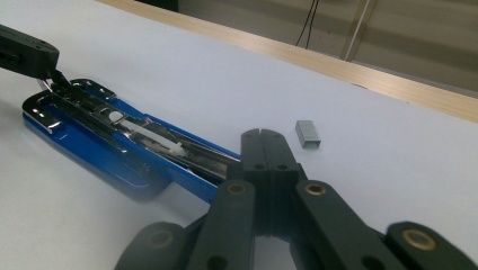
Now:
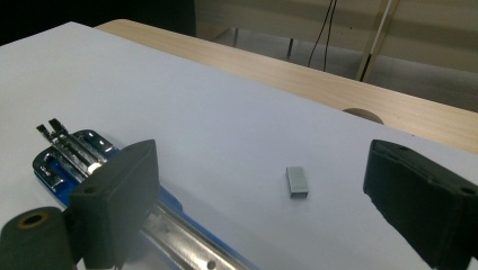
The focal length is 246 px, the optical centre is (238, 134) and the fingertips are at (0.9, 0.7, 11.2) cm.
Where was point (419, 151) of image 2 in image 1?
[415, 114]
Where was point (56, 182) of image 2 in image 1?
[53, 124]
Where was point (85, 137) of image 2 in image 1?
[82, 86]
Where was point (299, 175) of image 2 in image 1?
[310, 127]
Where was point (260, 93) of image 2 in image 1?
[260, 61]
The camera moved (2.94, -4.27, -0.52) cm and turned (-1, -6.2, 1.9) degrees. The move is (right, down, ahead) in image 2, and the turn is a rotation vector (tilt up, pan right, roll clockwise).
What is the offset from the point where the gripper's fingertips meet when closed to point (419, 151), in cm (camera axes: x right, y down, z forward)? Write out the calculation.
Same point in image 1: (415, 114)
Lens distortion: small
Without the rotation = (415, 114) rotated by (1, 6.2, -1.9) degrees = (458, 101)
Disparity in y = 101 - 151 = -50 px
Pixels from centre = 101 - 134 = -33 px
Depth = (focal length × move down - pixels from centre × move ahead) / disparity = (246 × (-4.27) - (-33) × (-0.52)) / (-50) = (-1050.42 - 17.16) / (-50) = -1067.58 / (-50) = 21.4 cm
Right of the camera ≈ 16.0 cm
Down from the camera ≈ 1.5 cm
Offset = (right, down, depth) - fingertips = (16.0, 1.5, 21.4) - (0.9, 0.7, 11.2) = (15.1, 0.8, 10.2) cm
Is that point where the fingertips would close? no
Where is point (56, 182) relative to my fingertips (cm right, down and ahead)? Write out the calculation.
Same point in image 1: (53, 124)
Lens distortion: small
Without the rotation = (53, 124) rotated by (1, 6.2, -1.9) degrees = (91, 126)
Disparity in y = 126 - 182 = -56 px
Pixels from centre = 126 - 134 = -8 px
Depth = (focal length × move down - pixels from centre × move ahead) / disparity = (246 × (-4.27) - (-8) × (-0.52)) / (-56) = (-1050.42 - 4.16) / (-56) = -1054.58 / (-56) = 18.8 cm
Right of the camera ≈ -14.1 cm
Down from the camera ≈ 3.7 cm
Offset = (right, down, depth) - fingertips = (-14.1, 3.7, 18.8) - (0.9, 0.7, 11.2) = (-15.0, 3.0, 7.6) cm
Is that point where the fingertips would close? no
